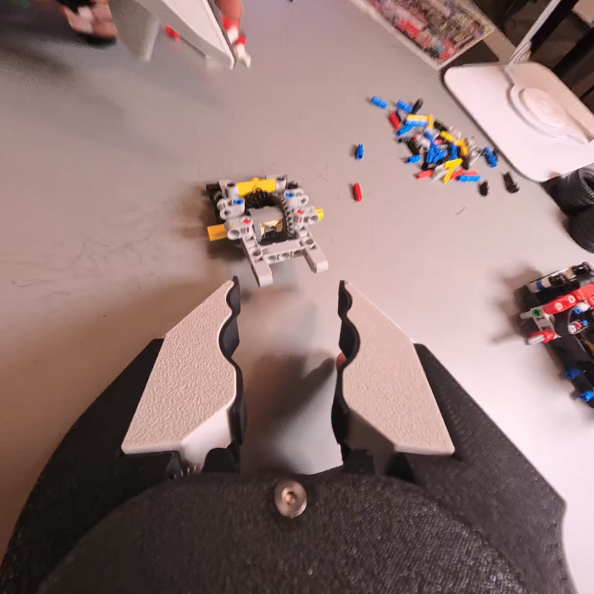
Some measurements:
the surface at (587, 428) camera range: 18.7 centimeters
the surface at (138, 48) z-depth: 15.9 centimeters
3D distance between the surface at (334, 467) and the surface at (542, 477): 13.1 centimeters
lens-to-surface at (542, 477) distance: 16.2 centimeters
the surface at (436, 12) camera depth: 39.0 centimeters
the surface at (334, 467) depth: 13.7 centimeters
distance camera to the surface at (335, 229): 19.9 centimeters
